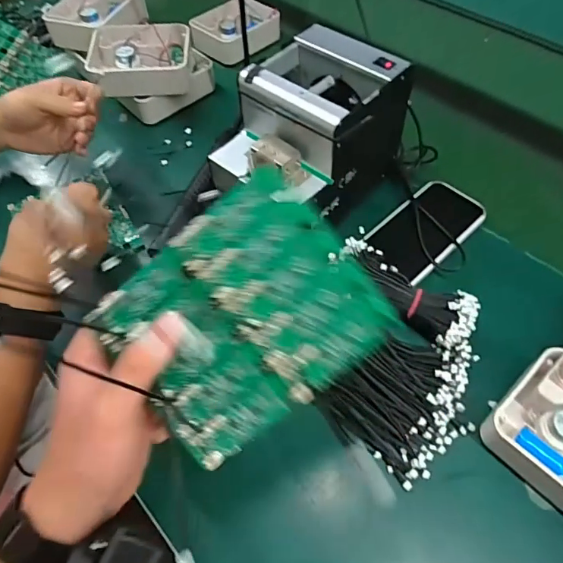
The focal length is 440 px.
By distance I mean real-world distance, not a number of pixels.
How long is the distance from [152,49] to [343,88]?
29.2cm

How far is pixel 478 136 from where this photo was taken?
57.8 centimetres

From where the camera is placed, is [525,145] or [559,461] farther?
[525,145]

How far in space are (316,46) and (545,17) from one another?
52.3 cm

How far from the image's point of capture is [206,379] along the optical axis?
267 millimetres

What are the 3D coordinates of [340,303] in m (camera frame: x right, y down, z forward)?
(0.034, 0.012, 0.256)

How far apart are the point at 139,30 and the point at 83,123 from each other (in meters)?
0.22

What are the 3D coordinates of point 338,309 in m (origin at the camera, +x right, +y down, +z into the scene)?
(0.032, 0.016, 0.255)

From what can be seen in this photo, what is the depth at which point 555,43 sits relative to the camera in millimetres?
749

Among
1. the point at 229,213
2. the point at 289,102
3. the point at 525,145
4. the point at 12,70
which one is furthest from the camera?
the point at 12,70

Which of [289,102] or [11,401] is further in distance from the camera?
[289,102]

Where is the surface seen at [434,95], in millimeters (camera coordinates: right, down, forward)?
(206, -250, 599)

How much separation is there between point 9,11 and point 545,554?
91.8 cm

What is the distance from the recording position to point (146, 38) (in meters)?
0.61

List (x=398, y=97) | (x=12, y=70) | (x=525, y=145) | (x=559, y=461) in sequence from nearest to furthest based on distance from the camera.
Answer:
(x=559, y=461) < (x=398, y=97) < (x=525, y=145) < (x=12, y=70)

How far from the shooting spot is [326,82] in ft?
1.47

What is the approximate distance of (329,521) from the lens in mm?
426

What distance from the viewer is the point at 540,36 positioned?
0.75 m

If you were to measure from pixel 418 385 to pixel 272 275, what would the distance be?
0.20 metres

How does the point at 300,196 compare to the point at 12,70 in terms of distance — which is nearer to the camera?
the point at 300,196

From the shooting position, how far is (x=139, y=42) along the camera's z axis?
0.59 meters

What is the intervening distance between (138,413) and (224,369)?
0.184 feet

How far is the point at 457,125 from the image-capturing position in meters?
0.59
